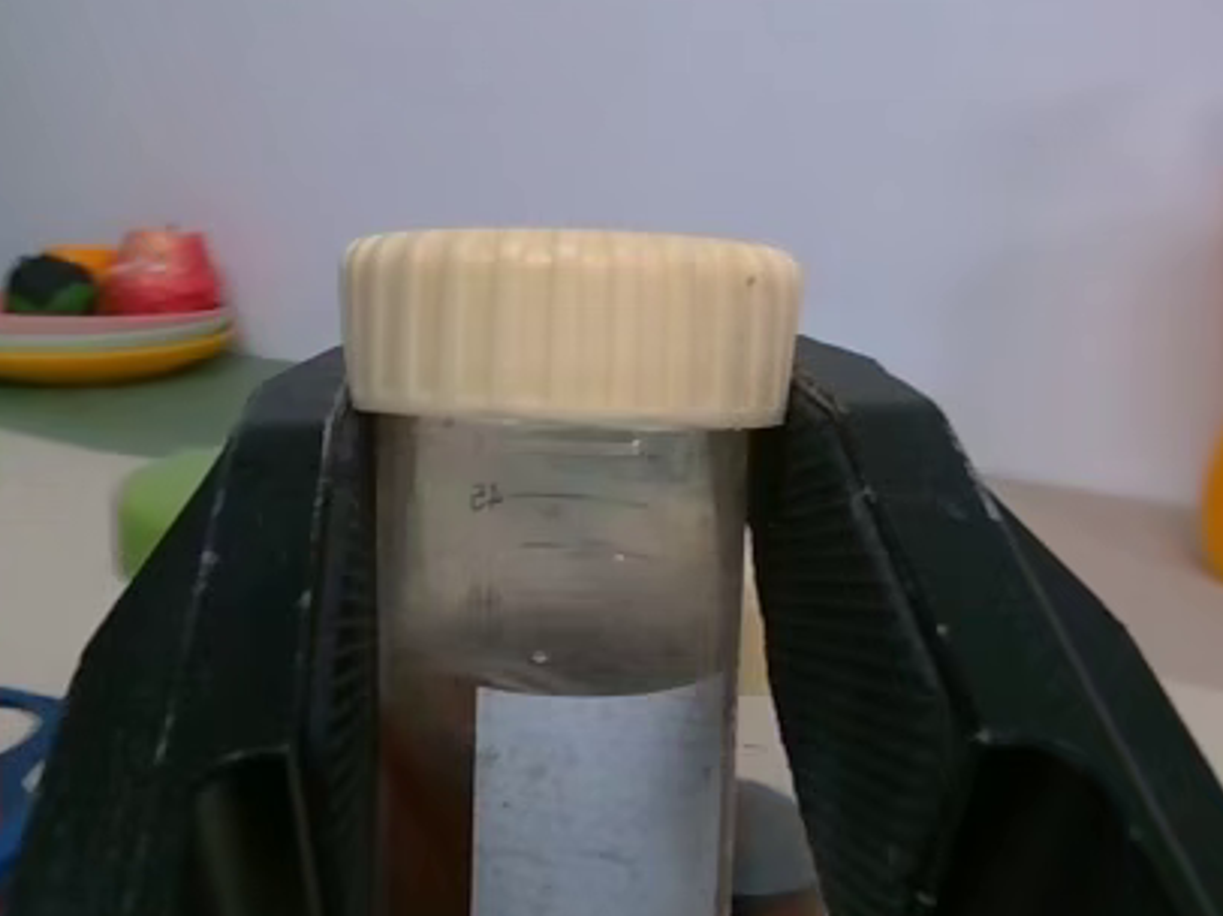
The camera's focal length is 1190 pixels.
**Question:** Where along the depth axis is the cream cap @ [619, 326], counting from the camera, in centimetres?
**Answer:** 7.4 cm

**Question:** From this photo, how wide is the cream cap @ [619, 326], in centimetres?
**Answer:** 1.2 cm

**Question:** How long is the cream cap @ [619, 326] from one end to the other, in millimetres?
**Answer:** 31 mm

